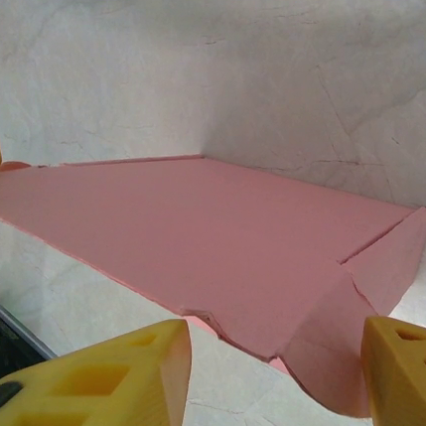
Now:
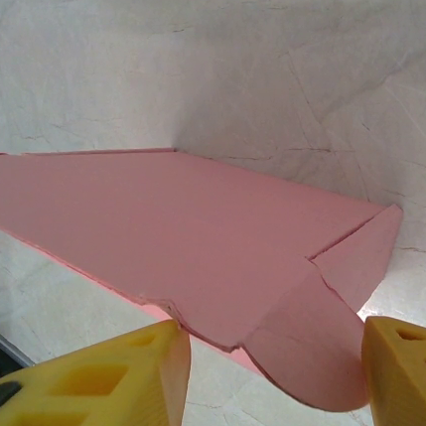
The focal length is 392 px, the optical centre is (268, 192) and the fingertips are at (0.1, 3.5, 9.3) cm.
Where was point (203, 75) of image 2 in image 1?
[233, 87]
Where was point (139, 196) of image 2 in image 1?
[174, 205]
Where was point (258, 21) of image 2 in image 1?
[290, 35]
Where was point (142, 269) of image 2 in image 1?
[182, 279]
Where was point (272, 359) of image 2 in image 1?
[306, 369]
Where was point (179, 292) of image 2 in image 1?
[215, 301]
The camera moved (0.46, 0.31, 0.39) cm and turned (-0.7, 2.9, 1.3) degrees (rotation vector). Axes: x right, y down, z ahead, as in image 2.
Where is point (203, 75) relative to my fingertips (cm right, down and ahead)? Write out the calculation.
In image 1: (233, 87)
Lens distortion: small
With the camera's turn undone = (233, 87) rotated by (0.7, -2.9, -1.3) degrees = (210, 82)
Parallax in x = 210 − 203 = 7 px, too small to triangulate
Depth by eye ≈ 24.3 cm
Right of the camera = (x − centre x) × depth ÷ focal length = (203 − 268) × 24.3 ÷ 392 = -4.0 cm
Down from the camera = (y − centre y) × depth ÷ focal length = (75 − 192) × 24.3 ÷ 392 = -7.3 cm
Offset = (right, down, depth) − fingertips = (-4.0, -7.3, 24.3) − (0.1, 3.5, 9.3) = (-4.1, -10.8, 15.0) cm
Between the fingers? no
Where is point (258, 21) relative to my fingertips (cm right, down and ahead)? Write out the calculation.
In image 1: (290, 35)
Lens distortion: small
With the camera's turn undone = (290, 35) rotated by (0.7, -2.9, -1.3) degrees = (267, 29)
Parallax in x = 267 − 258 = 9 px, too small to triangulate
Depth by eye ≈ 21.9 cm
Right of the camera ≈ -0.5 cm
Down from the camera ≈ -9.7 cm
Offset = (right, down, depth) − fingertips = (-0.5, -9.7, 21.9) − (0.1, 3.5, 9.3) = (-0.6, -13.2, 12.6) cm
Between the fingers? no
